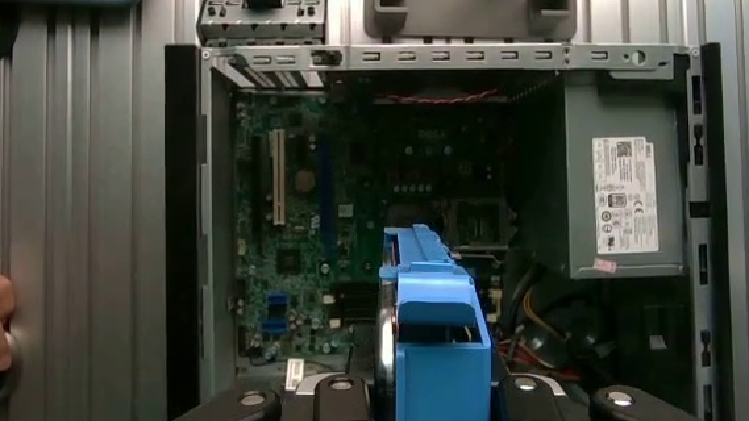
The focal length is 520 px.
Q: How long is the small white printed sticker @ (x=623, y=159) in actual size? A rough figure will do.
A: 0.08 metres
